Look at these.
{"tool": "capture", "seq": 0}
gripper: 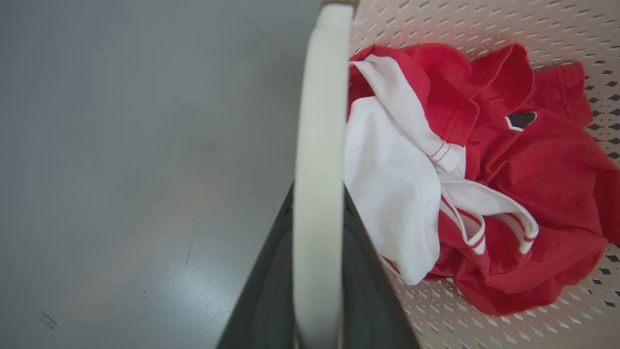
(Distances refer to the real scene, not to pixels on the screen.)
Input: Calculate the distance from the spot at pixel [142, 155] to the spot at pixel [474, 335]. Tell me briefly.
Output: My estimate is 283 mm.
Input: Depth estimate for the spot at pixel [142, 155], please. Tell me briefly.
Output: About 197 mm from the camera.
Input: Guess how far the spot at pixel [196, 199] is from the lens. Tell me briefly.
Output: 208 mm or so.
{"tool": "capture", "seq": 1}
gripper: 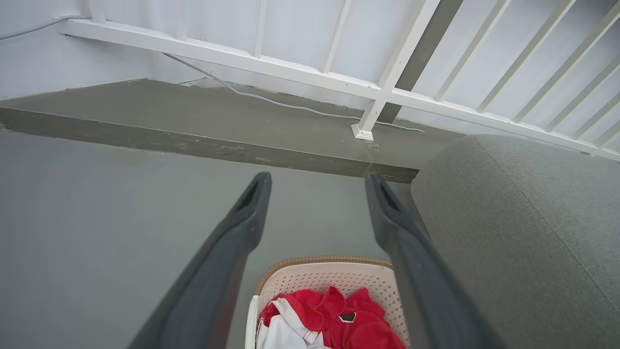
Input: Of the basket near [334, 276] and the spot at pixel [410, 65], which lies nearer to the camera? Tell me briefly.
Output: The basket near [334, 276] is closer.
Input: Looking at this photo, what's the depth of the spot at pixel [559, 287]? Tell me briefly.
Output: It's about 318 mm away.
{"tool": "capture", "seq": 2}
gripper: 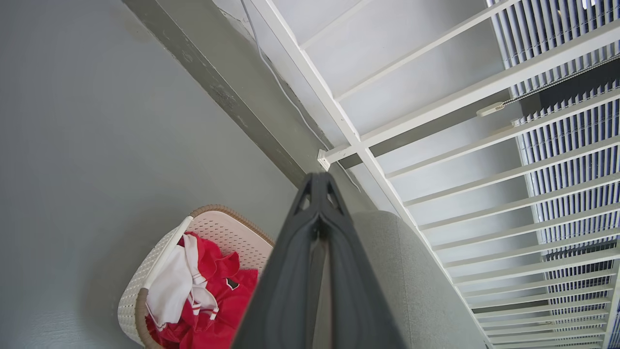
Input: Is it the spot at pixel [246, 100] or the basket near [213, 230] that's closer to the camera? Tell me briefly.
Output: the basket near [213, 230]
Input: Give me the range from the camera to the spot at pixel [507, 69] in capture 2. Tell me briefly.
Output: 665 mm, roughly.
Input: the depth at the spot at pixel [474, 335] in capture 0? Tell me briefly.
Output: 152 mm.
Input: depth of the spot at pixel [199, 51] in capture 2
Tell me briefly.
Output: Its depth is about 620 mm.
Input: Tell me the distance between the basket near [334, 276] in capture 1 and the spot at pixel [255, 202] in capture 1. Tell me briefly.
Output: 417 mm
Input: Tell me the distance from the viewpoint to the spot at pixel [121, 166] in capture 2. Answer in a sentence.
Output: The spot at pixel [121, 166] in capture 2 sits about 442 mm away.
